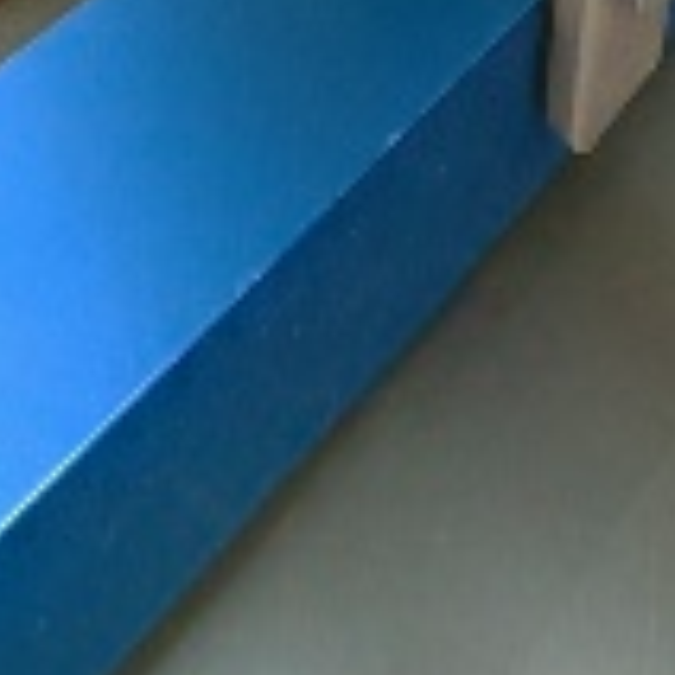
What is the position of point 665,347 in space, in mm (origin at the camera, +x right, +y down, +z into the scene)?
(52, 1, 155)

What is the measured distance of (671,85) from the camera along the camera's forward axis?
175 millimetres

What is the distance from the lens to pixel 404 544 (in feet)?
0.470

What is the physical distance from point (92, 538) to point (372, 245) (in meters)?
0.039

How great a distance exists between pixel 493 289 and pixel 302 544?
43mm

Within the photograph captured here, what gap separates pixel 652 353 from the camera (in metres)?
0.154

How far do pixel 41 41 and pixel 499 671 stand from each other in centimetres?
8.4

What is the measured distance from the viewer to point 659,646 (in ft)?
0.450

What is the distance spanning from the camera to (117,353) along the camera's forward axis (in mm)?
98

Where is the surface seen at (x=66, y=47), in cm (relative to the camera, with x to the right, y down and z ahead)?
(-3.1, -2.5, 11.6)

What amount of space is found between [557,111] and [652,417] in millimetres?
44

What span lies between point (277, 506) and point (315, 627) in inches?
0.56

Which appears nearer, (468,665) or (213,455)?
(213,455)

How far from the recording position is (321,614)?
0.140 meters

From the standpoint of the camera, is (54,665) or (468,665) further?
(468,665)

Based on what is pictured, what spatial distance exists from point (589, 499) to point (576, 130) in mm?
43

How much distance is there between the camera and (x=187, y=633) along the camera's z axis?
13.9cm

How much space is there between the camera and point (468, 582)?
14.1 cm

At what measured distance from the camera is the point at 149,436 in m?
0.101

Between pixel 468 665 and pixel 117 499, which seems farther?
pixel 468 665

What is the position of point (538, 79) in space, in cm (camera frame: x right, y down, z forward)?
(2.6, -2.5, 12.7)
